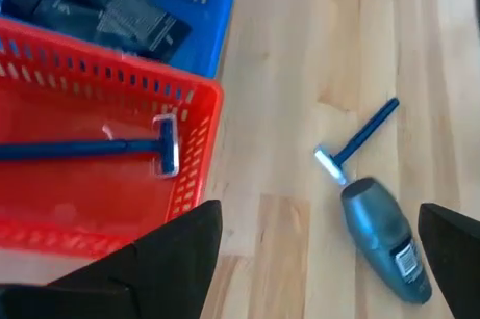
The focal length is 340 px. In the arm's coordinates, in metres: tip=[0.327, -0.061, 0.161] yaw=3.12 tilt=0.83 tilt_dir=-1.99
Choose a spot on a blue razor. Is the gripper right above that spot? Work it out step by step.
Blue razor: at (80, 151)
Going straight down, the gripper lands at: (223, 261)
Gap right in the picture ≈ -0.099 m
Gap up in the picture ≈ 0.061 m
Picture right, in the arm's axes = (cos(yaw), sin(yaw)) = (cos(3.12), sin(3.12)) = (-1.000, 0.022)
Picture up, in the arm's axes = (-sin(yaw), cos(yaw)) = (-0.022, -1.000)
Move = gap right * picture right + gap up * picture up = -0.099 * (-1.000, 0.022) + 0.061 * (-0.022, -1.000) = (0.098, -0.063) m
Goal = tip + move = (0.327, -0.061) + (0.098, -0.063) = (0.425, -0.124) m
Length of the move = sqrt(0.098^2 + (-0.063)^2) = 0.117 m
Lined up (within 0.02 m)? 0.117 >= 0.02, so no
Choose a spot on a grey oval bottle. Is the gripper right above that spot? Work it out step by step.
Grey oval bottle: at (384, 239)
Going straight down, the gripper lands at: (223, 261)
Gap right in the picture ≈ 0.115 m
Gap up in the picture ≈ 0.017 m
Picture right, in the arm's axes = (cos(yaw), sin(yaw)) = (cos(3.12), sin(3.12)) = (-1.000, 0.022)
Picture up, in the arm's axes = (-sin(yaw), cos(yaw)) = (-0.022, -1.000)
Move = gap right * picture right + gap up * picture up = 0.115 * (-1.000, 0.022) + 0.017 * (-0.022, -1.000) = (-0.115, -0.014) m
Goal = tip + move = (0.327, -0.061) + (-0.115, -0.014) = (0.212, -0.075) m
Length of the move = sqrt((-0.115)^2 + (-0.014)^2) = 0.116 m
Lined up (within 0.02 m)? 0.116 >= 0.02, so no
